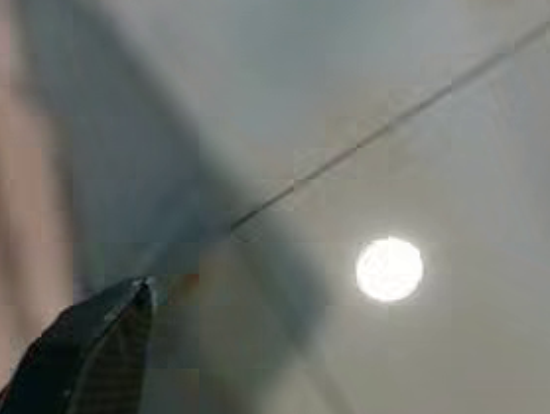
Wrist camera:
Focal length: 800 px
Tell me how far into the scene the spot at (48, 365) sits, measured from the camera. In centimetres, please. 9 cm.
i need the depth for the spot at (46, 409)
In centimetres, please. 8 cm.
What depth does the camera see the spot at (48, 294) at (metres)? 0.38 m.
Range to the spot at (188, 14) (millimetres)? 822 mm.
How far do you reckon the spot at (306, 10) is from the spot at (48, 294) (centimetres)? 51 cm.
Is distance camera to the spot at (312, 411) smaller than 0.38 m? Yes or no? No.
